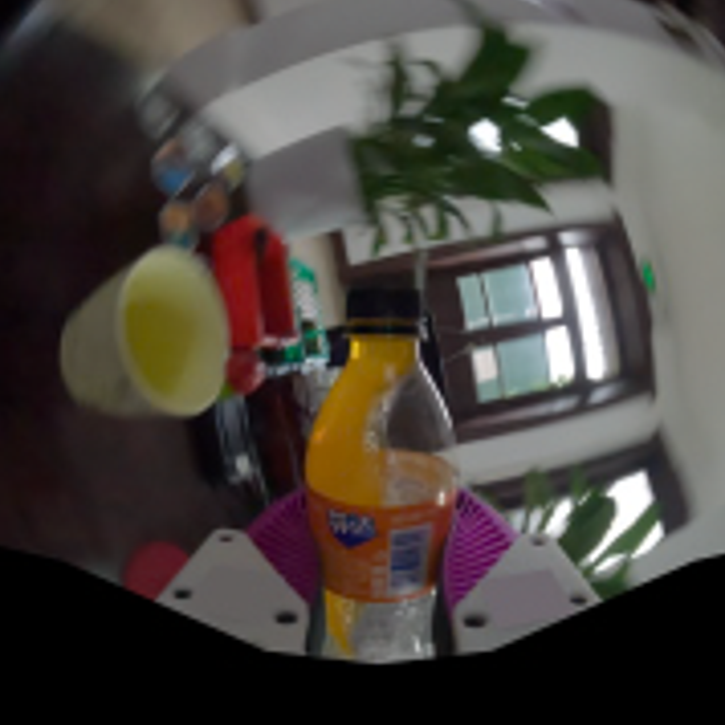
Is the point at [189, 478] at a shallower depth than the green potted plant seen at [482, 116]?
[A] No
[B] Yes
[B] Yes
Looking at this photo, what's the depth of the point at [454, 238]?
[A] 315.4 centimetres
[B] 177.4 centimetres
[A] 315.4 centimetres
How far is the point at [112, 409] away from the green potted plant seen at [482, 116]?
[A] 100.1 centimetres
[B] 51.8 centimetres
[B] 51.8 centimetres
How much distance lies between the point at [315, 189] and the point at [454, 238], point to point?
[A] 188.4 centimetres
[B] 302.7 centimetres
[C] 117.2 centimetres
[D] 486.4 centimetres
[B] 302.7 centimetres
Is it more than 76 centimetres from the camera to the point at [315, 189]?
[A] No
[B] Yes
[A] No
